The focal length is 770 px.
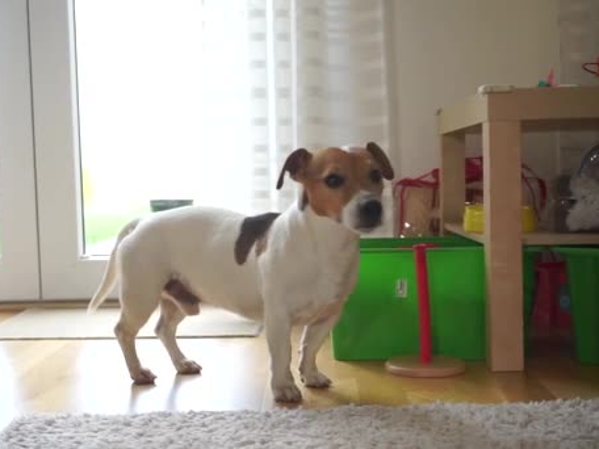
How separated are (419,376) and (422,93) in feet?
3.84

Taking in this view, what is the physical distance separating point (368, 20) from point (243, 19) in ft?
1.29

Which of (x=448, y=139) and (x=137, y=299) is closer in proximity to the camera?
(x=137, y=299)

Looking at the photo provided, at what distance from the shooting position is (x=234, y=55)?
8.00ft

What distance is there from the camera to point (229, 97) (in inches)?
96.8

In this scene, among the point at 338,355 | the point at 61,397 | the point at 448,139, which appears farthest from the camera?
the point at 448,139

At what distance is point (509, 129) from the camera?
1.80 metres

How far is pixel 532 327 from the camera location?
2.27 metres

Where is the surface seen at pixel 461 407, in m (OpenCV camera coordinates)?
(0.30, 0.34, 1.47)

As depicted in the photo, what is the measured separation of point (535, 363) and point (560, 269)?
424mm

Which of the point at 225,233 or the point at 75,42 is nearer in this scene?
the point at 225,233

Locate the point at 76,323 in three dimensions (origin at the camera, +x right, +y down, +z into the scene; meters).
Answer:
(-0.71, 0.32, 2.44)

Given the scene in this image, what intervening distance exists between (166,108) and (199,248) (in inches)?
47.5

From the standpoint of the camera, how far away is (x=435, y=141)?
261 cm

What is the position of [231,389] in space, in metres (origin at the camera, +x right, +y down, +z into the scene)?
(-0.15, 0.36, 1.68)

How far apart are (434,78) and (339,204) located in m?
1.19

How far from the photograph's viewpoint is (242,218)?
69.3 inches

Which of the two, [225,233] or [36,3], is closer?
[225,233]

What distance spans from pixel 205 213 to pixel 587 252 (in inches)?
35.2

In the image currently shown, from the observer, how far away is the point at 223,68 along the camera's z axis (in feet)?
8.02

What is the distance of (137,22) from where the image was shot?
2.78 m

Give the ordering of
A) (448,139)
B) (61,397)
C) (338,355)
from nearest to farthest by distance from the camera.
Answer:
(61,397) → (338,355) → (448,139)

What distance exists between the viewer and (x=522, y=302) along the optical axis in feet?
6.02
